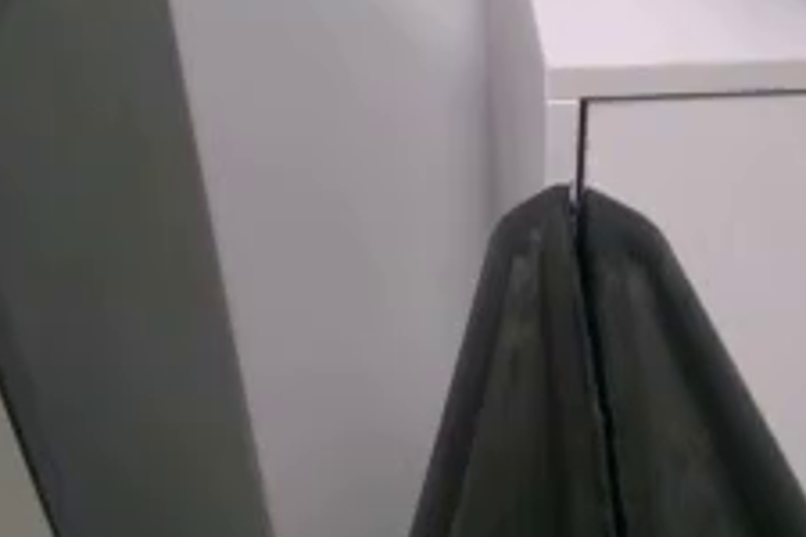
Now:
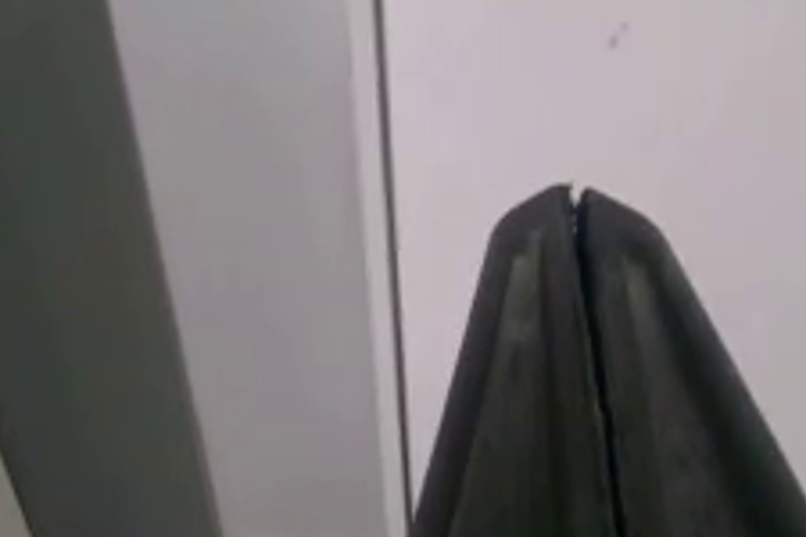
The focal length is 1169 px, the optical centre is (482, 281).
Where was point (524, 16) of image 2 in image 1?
[757, 164]
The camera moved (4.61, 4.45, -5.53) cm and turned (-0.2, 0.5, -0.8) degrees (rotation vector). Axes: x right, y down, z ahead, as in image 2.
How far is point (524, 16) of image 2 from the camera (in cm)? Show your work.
Same point in image 1: (757, 164)
Lens distortion: small
With the camera's turn undone = (757, 164) rotated by (0.2, -0.5, 0.8) degrees = (748, 164)
Disparity in x = 748 − 524 = 224 px
Pixels from centre = 748 − 482 = 266 px
Depth = (focal length × move right − pixels from centre × move ahead) ÷ disparity = (1169 × 4.61 − 266 × (-5.53)) ÷ 224 = (5389.09 − (-1470.98)) ÷ 224 = 6860.07 ÷ 224 = 30.6 cm
